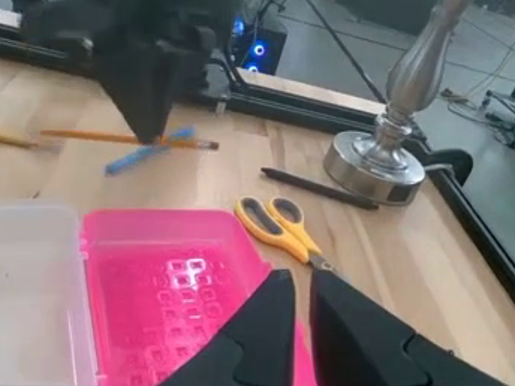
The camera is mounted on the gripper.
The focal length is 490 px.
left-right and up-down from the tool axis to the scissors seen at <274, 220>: right 0.3 in, then down 4.6 in
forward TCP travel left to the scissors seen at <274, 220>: 14.1 in
